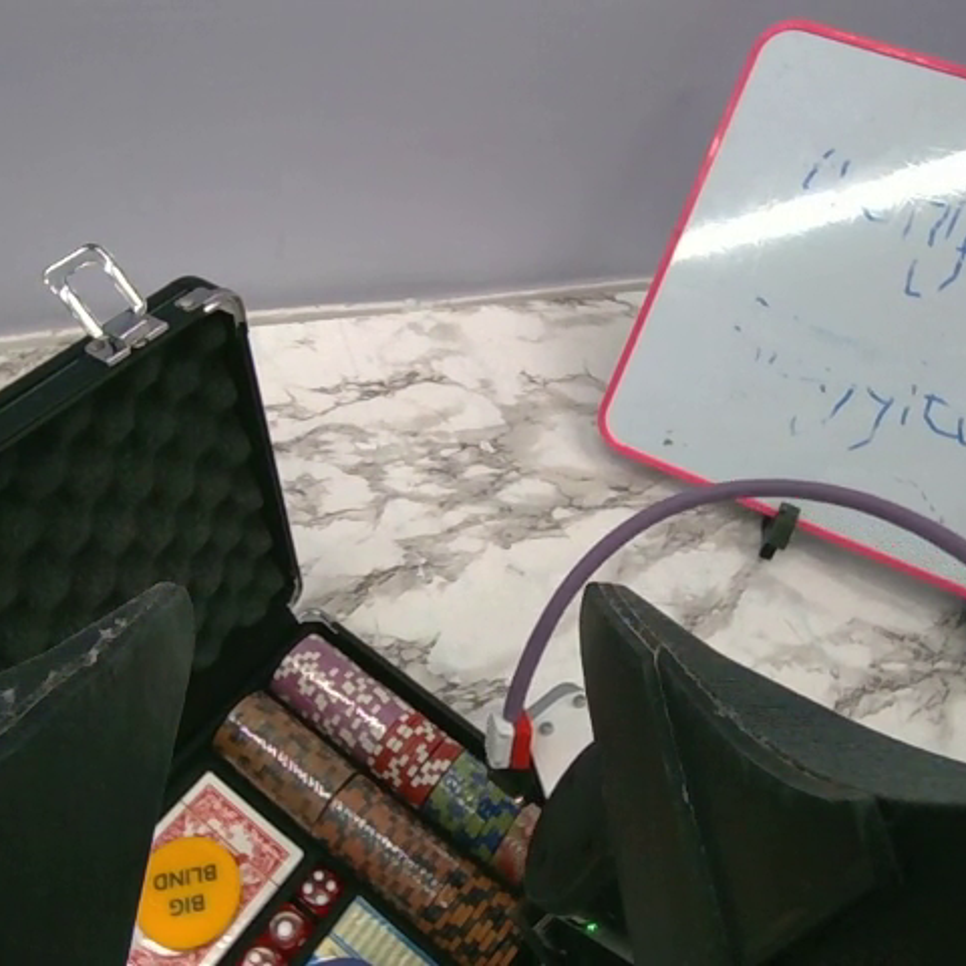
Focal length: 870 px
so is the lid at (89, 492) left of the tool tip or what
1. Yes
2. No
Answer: 1. Yes
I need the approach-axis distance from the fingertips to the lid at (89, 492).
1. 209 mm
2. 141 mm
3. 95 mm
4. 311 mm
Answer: 2. 141 mm
